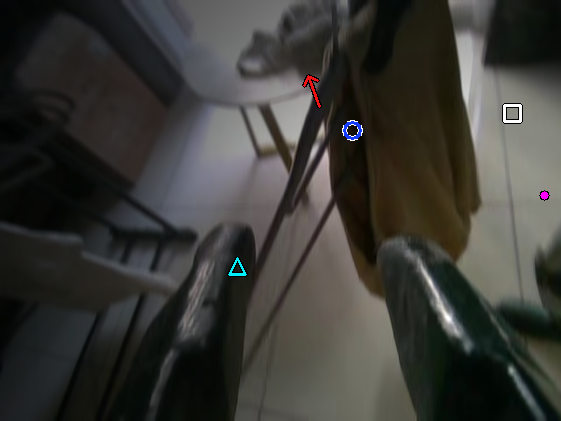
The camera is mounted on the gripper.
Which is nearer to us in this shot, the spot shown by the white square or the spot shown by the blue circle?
the spot shown by the blue circle

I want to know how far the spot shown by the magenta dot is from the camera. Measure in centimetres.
approximately 86 centimeters

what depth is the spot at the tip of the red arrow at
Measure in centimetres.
approximately 70 centimeters

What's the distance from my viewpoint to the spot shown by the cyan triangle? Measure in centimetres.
approximately 8 centimeters

